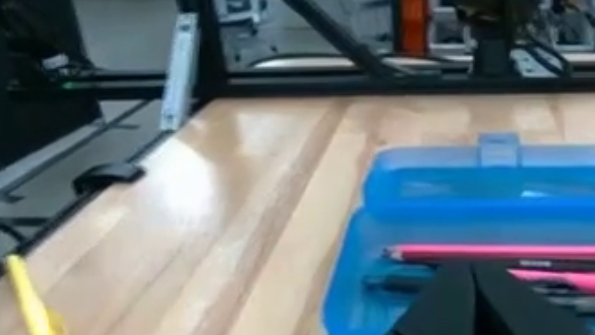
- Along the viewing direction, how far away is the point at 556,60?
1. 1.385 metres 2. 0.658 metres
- 2
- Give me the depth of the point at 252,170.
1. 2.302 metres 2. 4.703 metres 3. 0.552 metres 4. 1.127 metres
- 3
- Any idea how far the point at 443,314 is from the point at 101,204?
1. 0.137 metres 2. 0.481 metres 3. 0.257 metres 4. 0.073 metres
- 2
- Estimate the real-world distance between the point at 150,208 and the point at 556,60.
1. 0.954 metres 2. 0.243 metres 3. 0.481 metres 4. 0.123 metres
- 3
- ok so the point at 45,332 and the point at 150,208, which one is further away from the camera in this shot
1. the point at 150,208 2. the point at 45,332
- 1
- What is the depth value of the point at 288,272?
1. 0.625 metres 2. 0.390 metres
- 2
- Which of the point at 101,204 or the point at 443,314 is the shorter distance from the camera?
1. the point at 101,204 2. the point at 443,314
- 2
